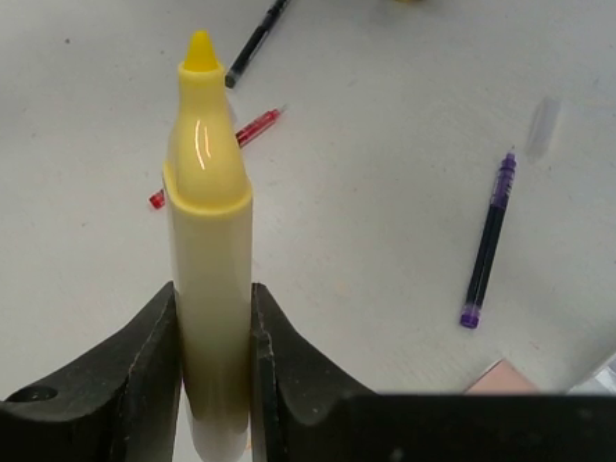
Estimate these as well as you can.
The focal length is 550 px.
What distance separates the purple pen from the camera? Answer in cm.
30.9
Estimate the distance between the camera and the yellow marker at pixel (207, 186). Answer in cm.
8.6
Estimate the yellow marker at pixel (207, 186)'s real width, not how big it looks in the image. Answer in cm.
1.4
